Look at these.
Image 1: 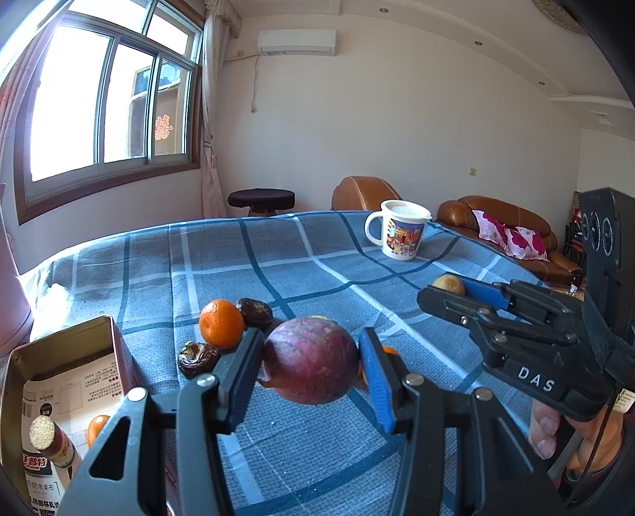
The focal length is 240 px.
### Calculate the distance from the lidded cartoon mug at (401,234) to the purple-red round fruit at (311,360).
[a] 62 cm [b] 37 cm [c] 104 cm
[b] 37 cm

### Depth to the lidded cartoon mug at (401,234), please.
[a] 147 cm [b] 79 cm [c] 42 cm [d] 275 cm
[c] 42 cm

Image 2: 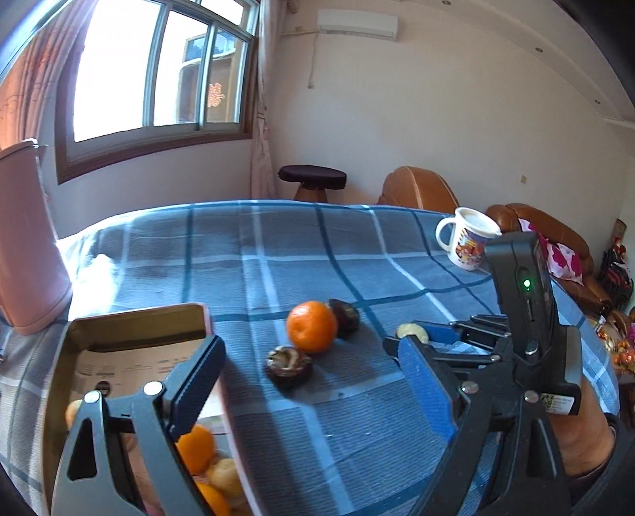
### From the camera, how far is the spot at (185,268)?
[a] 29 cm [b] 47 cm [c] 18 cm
[a] 29 cm

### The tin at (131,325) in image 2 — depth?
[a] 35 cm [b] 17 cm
[b] 17 cm

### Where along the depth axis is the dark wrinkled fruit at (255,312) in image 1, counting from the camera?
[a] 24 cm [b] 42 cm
[a] 24 cm

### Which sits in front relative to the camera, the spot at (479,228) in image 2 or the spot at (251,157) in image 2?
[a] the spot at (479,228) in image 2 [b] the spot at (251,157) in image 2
[a] the spot at (479,228) in image 2

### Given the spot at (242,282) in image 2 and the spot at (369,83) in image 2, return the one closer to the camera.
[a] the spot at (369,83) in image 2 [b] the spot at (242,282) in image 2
[b] the spot at (242,282) in image 2

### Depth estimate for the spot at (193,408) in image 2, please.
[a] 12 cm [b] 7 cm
[b] 7 cm

